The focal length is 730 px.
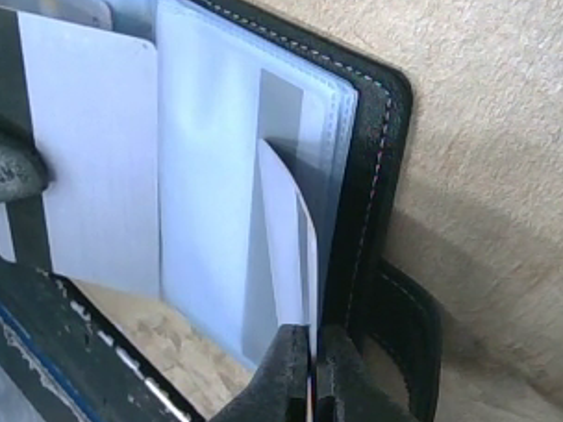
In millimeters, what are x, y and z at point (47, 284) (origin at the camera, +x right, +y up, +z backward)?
(-100, -32, -315)

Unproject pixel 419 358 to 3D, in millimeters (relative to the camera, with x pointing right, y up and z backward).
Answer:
(30, -32, -154)

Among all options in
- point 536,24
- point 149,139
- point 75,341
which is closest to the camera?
point 536,24

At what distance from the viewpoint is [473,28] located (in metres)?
0.121

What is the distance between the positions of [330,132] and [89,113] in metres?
0.079

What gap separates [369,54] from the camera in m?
0.141

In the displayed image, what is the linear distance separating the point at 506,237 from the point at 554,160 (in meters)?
0.019

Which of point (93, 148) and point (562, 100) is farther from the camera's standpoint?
point (93, 148)

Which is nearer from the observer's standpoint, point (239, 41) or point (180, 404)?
point (239, 41)

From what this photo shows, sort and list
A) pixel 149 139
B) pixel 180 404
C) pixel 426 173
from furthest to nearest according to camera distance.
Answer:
1. pixel 180 404
2. pixel 149 139
3. pixel 426 173

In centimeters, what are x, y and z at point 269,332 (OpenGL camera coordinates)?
(-0.3, -3.1, -18.5)

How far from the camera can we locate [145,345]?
0.269 meters

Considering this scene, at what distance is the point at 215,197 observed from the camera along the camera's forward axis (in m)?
0.182

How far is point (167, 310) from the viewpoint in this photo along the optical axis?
0.805 feet

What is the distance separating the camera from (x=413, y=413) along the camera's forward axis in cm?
16.0

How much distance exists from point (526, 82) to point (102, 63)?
0.359 ft

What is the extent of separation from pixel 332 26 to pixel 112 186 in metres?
0.089

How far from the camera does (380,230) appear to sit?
0.489 ft

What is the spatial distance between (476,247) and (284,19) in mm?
62

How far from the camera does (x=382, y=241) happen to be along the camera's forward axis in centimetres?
15.2

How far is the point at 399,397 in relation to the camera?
0.538 feet

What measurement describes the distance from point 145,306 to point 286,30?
0.446 feet
